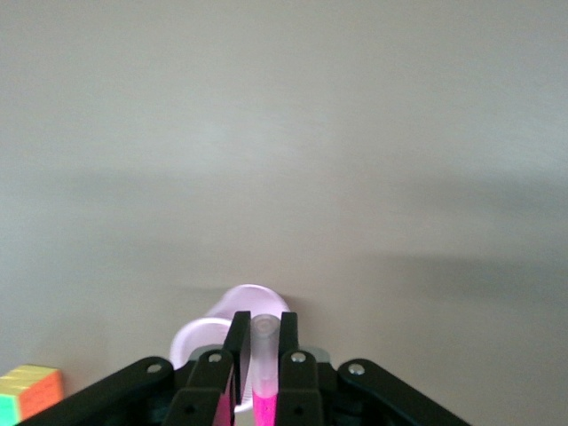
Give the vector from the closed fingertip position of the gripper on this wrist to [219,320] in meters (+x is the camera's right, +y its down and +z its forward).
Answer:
(-0.048, 0.028, 0.133)

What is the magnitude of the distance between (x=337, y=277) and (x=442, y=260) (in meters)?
0.106

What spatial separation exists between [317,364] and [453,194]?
270 millimetres

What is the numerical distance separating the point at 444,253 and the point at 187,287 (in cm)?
28.7

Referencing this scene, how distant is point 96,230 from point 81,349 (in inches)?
6.68

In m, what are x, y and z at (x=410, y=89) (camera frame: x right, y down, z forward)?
(0.118, -0.121, 0.326)

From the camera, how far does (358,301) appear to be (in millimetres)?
366

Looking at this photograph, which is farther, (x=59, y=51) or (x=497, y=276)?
(x=59, y=51)

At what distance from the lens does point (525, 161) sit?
0.312 metres

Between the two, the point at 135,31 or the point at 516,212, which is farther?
the point at 135,31

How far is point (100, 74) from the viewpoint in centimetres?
39.5

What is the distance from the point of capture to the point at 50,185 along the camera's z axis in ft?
1.417

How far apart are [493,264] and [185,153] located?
1.117 feet

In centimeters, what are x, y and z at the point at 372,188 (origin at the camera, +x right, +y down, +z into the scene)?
(8.6, -2.8, 34.6)

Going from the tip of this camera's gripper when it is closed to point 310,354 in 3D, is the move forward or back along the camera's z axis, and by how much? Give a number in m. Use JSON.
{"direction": "back", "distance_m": 0.044}

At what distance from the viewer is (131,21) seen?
37.8 cm

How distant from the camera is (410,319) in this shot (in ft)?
1.171

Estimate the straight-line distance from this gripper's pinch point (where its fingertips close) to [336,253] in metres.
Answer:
0.211

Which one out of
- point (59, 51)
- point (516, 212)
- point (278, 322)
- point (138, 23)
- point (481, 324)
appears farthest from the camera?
point (59, 51)

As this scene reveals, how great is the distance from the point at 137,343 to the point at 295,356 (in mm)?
391

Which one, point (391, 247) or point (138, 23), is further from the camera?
point (138, 23)

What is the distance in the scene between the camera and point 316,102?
13.64 inches

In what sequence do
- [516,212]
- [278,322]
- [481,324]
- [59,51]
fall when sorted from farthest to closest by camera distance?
[59,51] → [481,324] → [516,212] → [278,322]

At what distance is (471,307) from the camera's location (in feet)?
1.122

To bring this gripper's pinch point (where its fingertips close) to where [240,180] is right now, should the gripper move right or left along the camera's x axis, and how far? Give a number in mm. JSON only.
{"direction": "left", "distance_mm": 39}

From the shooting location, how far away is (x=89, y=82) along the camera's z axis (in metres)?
0.400

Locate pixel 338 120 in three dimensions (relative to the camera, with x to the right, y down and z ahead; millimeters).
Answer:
(52, -97, 344)
